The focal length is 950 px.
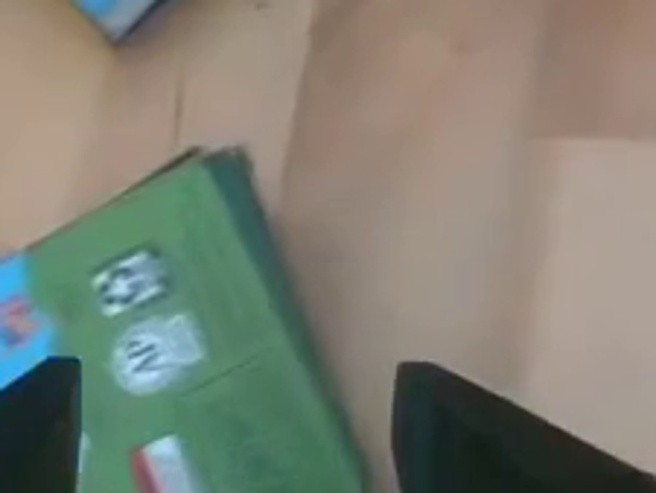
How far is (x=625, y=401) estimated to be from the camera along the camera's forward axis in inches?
6.80

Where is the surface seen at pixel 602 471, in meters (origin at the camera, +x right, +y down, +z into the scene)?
(0.022, 0.018, 0.082)

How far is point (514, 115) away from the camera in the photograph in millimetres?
192

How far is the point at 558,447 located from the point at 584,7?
0.13m

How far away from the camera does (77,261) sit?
0.17 metres

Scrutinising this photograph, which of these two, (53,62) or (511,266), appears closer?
(511,266)

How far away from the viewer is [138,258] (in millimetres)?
166

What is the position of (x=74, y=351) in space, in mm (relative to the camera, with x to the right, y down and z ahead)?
(-45, 19, 163)

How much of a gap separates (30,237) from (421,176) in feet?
0.28

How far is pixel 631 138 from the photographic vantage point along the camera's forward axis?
0.19m

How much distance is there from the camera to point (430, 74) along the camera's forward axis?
0.647 feet

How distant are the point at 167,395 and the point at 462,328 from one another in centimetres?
5.7

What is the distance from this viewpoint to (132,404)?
158 millimetres

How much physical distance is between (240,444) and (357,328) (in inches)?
1.58

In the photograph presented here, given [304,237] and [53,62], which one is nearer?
[304,237]

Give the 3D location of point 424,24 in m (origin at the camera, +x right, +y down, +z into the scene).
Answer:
(0.019, -0.046, 0.201)

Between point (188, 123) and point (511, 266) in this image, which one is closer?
point (511, 266)

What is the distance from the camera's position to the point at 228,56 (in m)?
0.21

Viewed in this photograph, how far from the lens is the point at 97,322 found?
164mm

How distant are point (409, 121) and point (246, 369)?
2.60 inches
